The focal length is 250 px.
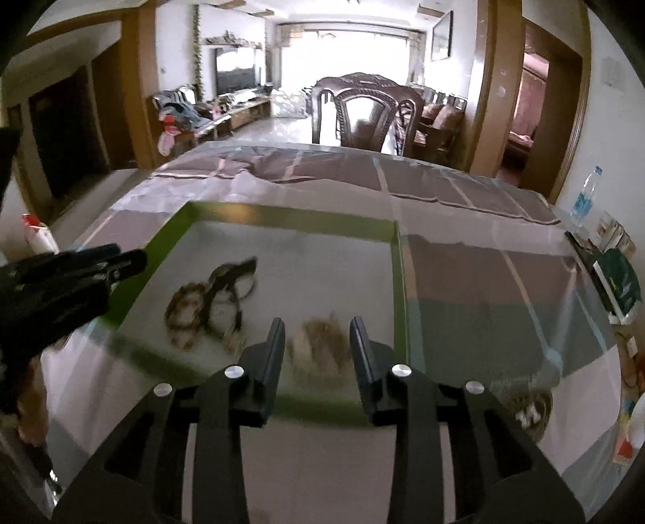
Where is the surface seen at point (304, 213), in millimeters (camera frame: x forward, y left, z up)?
(287, 16, 56)

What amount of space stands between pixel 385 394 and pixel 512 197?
0.725 m

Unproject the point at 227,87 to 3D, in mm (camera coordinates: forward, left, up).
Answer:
(3373, 1617, 3078)

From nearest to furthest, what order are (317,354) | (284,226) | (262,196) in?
(317,354) < (284,226) < (262,196)

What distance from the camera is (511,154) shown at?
112.12 inches

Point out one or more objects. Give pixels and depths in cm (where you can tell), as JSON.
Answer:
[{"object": "dark wooden chair", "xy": [367, 117], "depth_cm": 84.9}, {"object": "water bottle", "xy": [585, 198]}]

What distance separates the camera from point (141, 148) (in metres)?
2.404

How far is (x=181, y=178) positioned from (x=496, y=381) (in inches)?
27.79

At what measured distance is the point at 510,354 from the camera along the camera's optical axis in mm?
221

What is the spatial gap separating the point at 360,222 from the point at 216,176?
398 millimetres

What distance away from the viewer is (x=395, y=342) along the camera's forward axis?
195mm

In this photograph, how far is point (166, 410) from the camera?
0.055m

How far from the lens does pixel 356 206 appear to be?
411mm

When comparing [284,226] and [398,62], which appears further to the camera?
[398,62]

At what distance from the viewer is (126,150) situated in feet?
8.221

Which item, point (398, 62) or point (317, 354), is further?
point (398, 62)

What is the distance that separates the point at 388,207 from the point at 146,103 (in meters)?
3.295

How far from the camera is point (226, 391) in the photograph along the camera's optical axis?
0.067 metres
